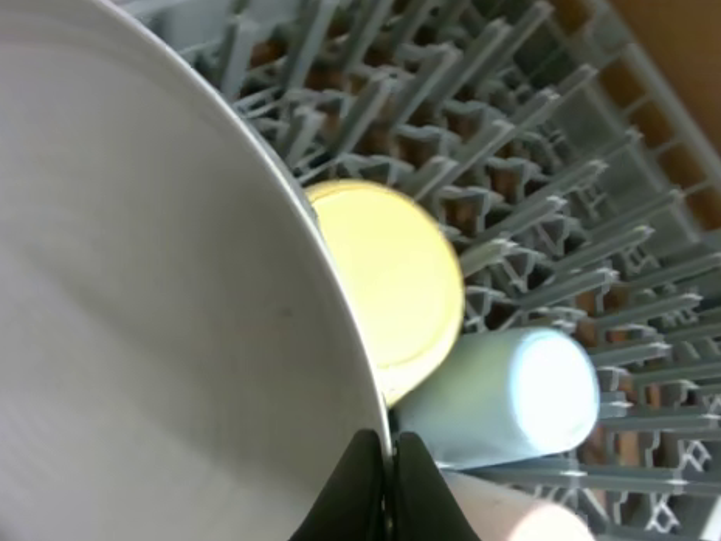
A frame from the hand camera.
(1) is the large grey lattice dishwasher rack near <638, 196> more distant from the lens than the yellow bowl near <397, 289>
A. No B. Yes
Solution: B.
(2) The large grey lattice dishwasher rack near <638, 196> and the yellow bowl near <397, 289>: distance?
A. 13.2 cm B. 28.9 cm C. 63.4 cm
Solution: B.
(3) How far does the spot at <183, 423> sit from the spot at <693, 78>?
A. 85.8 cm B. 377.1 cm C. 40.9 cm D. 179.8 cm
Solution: C.
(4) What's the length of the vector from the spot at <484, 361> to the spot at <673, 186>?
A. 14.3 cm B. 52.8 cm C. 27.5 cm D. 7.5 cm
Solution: C.
